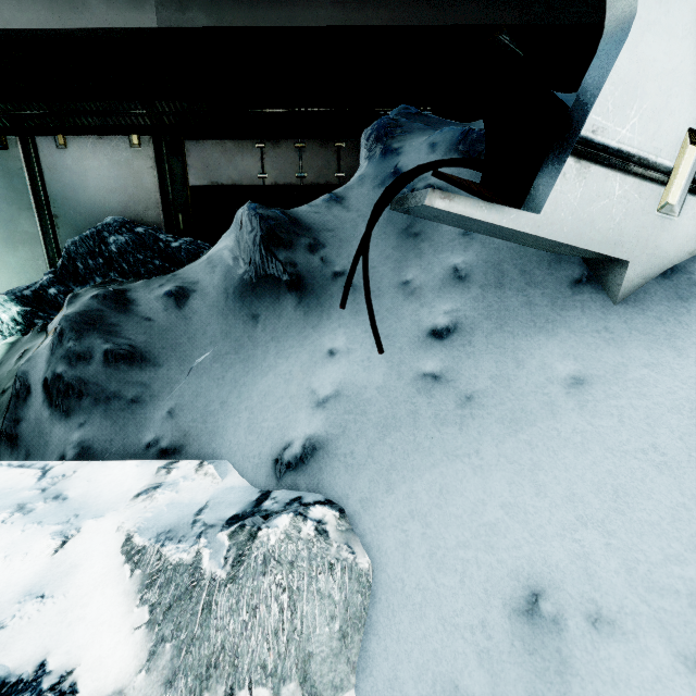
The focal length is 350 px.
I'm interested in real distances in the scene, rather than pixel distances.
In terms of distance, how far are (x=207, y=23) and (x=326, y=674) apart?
502 centimetres

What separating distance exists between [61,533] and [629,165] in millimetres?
2314

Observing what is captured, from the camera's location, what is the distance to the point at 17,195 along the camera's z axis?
488cm

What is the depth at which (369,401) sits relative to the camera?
1.50m

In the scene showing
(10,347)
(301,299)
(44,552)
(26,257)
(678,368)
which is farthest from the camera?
(26,257)

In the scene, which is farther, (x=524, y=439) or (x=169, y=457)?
(x=169, y=457)

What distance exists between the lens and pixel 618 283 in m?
1.30

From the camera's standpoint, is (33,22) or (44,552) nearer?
(44,552)

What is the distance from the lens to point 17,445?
6.95ft

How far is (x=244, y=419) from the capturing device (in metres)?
1.79

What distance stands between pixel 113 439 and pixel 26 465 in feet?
1.18

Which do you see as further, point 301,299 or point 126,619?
point 301,299

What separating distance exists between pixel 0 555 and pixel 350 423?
49.5 inches

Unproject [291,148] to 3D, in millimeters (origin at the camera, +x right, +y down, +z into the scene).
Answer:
(-759, -2706, 4719)

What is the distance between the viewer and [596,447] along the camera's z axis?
1025 millimetres

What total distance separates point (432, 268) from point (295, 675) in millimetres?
1658

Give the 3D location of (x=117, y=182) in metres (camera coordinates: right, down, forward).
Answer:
(-3.19, -2.30, 4.83)

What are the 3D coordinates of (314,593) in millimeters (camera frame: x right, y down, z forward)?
(-95, 701, 994)

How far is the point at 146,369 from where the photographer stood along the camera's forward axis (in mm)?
2215

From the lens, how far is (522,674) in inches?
29.8

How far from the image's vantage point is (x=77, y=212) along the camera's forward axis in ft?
16.2

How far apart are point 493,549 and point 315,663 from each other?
56 centimetres

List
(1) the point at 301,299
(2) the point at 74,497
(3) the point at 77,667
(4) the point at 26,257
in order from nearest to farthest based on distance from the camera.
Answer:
(3) the point at 77,667, (2) the point at 74,497, (1) the point at 301,299, (4) the point at 26,257
